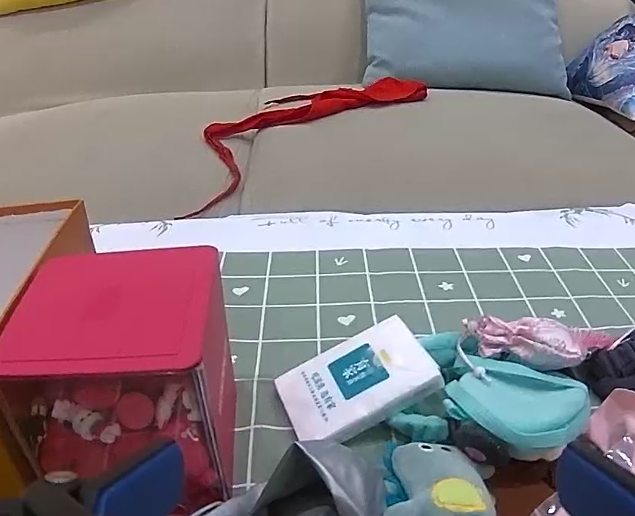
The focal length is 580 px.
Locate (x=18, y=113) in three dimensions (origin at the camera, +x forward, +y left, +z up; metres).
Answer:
(1.199, 0.699, 0.346)

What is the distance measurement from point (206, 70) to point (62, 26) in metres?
0.390

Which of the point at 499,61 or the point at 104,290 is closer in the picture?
the point at 104,290

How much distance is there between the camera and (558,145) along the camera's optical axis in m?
0.850

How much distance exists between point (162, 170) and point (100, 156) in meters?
0.137

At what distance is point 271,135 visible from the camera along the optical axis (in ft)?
2.873

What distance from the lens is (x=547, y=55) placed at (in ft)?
3.640

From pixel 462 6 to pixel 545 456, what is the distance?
3.389 feet

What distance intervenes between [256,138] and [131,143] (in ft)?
0.674

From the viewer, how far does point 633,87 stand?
972 millimetres

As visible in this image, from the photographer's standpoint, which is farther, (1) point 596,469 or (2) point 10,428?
(2) point 10,428

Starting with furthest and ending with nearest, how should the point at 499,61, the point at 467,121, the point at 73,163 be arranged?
the point at 499,61, the point at 467,121, the point at 73,163

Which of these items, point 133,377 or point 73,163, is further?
point 73,163

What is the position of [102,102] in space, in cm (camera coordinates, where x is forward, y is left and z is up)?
(114.9, 46.0, 33.5)

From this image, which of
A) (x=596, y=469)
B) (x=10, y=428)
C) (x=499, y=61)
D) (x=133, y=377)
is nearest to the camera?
(x=596, y=469)

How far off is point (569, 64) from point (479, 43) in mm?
257

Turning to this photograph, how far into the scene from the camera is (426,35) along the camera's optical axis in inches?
43.16

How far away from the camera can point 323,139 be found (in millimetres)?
852

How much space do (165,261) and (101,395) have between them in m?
0.096

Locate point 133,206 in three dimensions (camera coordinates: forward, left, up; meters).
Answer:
(0.726, 0.239, 0.069)

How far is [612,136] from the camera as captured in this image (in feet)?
3.004

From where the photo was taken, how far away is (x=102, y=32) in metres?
1.218

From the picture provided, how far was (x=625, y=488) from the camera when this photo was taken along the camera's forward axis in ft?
0.317
